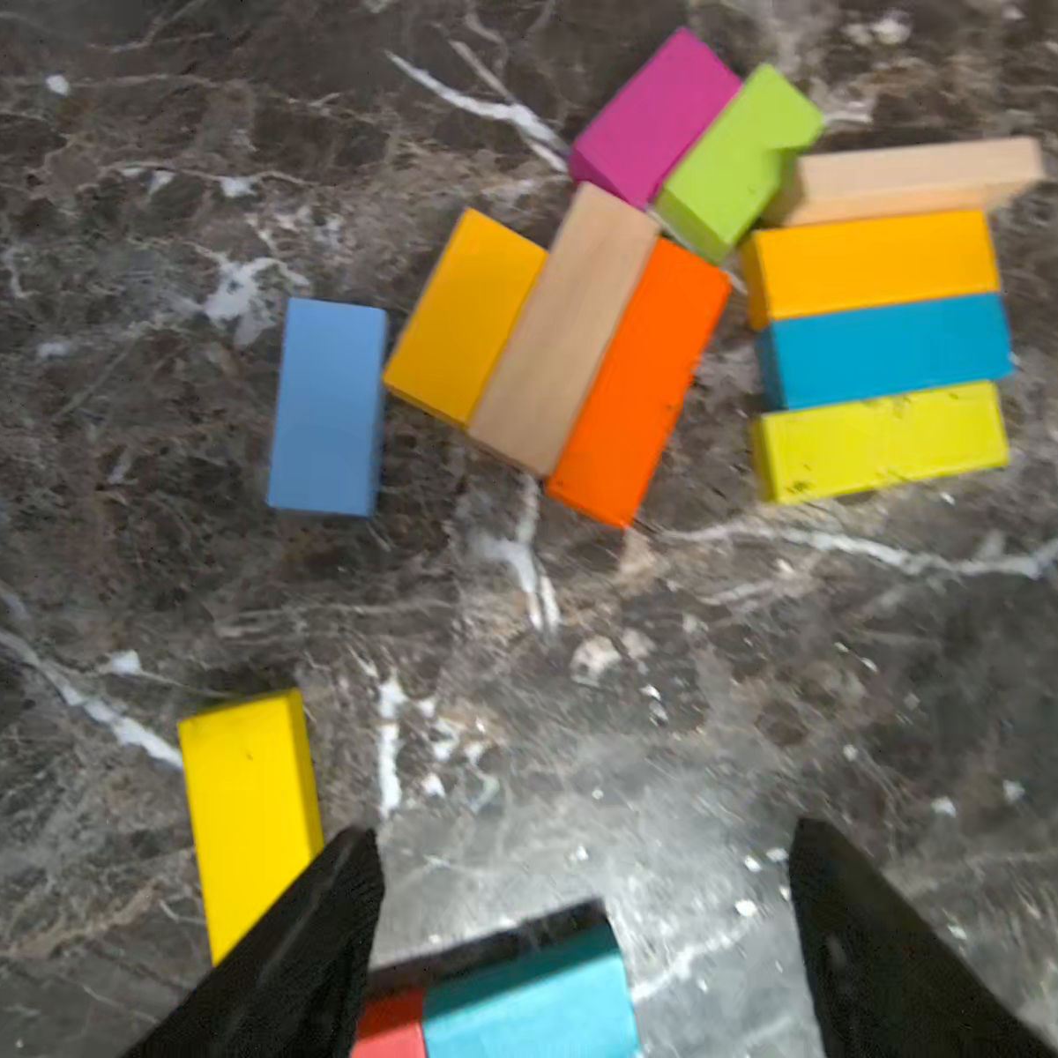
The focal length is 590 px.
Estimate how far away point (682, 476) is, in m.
0.209
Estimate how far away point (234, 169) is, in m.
0.194
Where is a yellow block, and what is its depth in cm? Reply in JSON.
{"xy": [253, 806], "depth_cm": 16.7}
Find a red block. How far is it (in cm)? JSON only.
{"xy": [400, 1016], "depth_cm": 17.3}
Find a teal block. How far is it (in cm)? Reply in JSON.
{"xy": [865, 354], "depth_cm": 20.6}
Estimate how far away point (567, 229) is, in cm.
19.4
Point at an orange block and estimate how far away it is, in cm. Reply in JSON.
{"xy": [635, 398], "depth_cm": 19.4}
